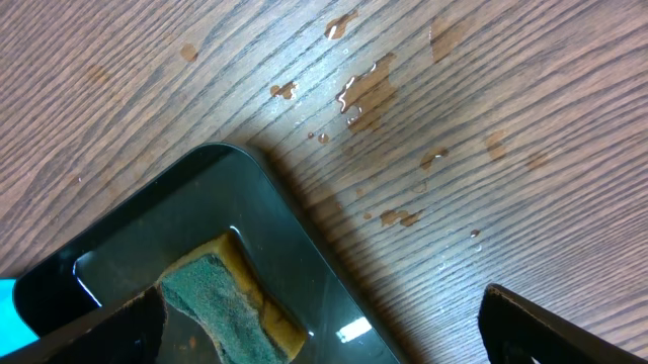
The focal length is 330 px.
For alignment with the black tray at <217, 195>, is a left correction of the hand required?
Yes

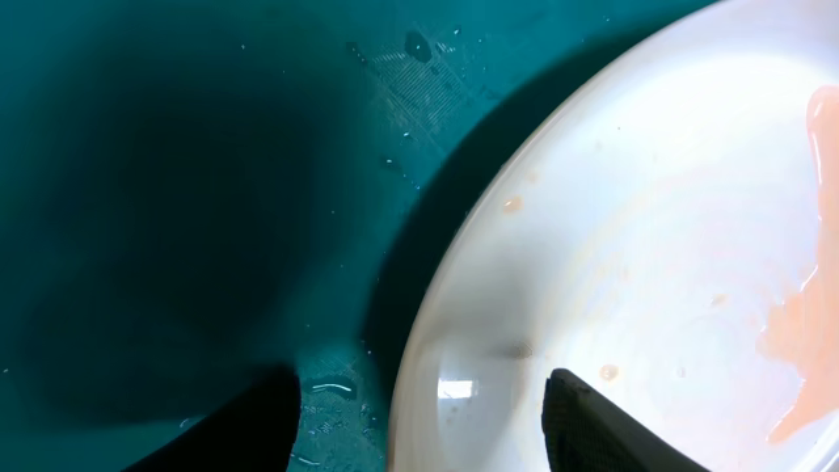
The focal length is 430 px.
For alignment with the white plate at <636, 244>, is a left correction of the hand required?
No

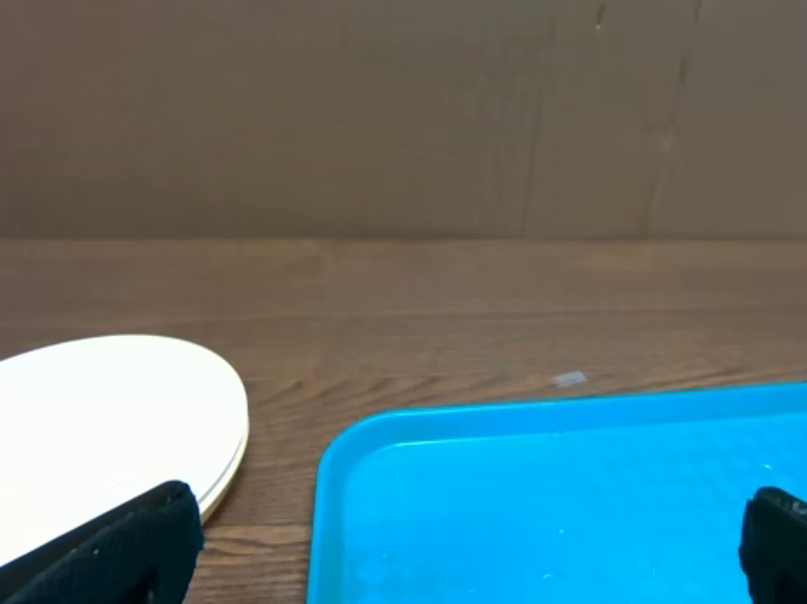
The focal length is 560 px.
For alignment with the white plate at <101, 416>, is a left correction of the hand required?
Yes

